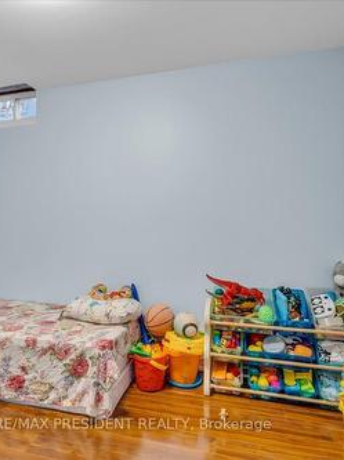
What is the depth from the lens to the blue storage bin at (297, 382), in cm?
223.2
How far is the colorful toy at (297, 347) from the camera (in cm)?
225.0
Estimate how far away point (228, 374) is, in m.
2.389
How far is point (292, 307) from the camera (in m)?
2.297
